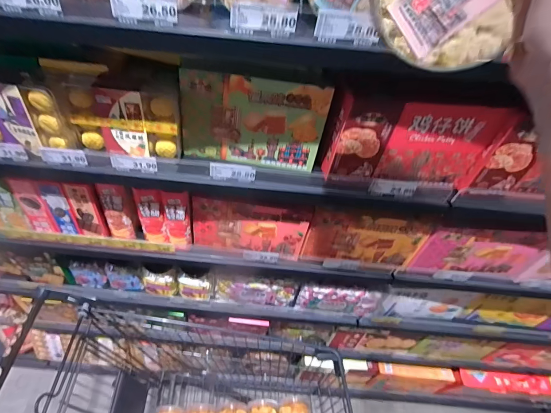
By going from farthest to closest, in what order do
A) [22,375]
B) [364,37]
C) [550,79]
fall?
[22,375] → [364,37] → [550,79]

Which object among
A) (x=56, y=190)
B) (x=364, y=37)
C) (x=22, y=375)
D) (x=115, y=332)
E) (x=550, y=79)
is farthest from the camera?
(x=22, y=375)

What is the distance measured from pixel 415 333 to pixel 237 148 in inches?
39.06

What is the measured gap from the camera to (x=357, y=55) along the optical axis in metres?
0.59

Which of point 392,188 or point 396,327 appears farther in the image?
point 396,327

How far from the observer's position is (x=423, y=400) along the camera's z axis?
145.0 centimetres

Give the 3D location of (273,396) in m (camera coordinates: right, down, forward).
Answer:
(-0.012, 0.655, 1.082)

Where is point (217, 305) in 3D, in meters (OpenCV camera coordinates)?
(-0.197, 0.331, 1.030)

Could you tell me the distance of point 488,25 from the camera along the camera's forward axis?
0.29 metres

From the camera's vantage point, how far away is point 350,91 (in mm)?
568

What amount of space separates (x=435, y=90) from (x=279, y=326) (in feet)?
3.12

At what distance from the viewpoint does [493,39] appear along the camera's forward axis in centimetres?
29.8

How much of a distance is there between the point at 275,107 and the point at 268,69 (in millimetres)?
129

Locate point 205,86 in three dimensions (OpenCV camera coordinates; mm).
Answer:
(-133, -223, 567)

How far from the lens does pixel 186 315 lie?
106.1 centimetres

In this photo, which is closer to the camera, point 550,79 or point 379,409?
point 550,79

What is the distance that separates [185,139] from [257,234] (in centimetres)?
28.8

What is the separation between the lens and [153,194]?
0.69m

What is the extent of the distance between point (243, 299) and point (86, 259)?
0.51m

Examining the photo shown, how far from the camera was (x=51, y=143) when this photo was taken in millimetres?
576

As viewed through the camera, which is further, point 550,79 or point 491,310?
point 491,310

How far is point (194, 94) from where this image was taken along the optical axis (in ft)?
1.90

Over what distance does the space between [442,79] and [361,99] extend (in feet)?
0.41
